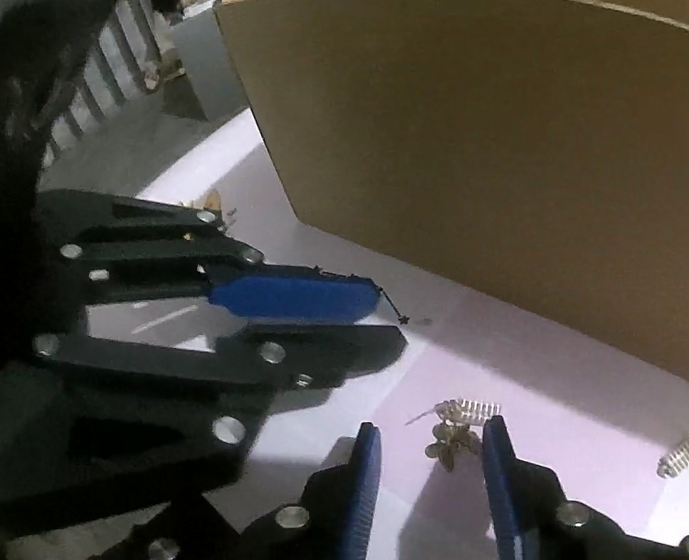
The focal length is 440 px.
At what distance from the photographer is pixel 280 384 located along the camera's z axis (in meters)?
0.11

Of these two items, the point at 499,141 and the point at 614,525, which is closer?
the point at 614,525

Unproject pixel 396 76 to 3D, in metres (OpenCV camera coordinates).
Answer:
(0.012, -0.053, 0.105)

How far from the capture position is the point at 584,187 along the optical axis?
0.09 m

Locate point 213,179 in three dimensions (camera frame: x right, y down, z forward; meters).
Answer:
(-0.083, -0.063, 0.261)

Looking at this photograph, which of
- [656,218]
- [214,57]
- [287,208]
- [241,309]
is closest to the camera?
[656,218]

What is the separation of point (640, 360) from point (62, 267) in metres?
0.19

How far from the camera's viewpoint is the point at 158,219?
14.8cm

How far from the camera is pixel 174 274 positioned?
0.14 m

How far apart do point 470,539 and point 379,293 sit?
0.301ft

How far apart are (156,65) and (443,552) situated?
253.1 cm

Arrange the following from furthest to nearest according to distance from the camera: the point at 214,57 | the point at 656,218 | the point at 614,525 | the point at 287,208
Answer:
the point at 214,57 → the point at 287,208 → the point at 656,218 → the point at 614,525

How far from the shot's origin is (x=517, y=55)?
7.8 cm

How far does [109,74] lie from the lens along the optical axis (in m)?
1.94

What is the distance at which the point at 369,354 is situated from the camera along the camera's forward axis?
0.445 ft

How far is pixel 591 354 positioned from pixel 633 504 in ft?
0.18

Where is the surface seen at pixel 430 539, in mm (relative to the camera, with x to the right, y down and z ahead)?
(23, 75, 110)

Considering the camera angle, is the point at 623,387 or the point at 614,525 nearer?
the point at 614,525

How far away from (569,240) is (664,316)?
0.04 meters

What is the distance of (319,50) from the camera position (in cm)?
11.5

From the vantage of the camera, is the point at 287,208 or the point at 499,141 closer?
the point at 499,141

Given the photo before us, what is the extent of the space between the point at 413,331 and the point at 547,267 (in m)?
0.06

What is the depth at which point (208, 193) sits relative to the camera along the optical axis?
25.2 cm
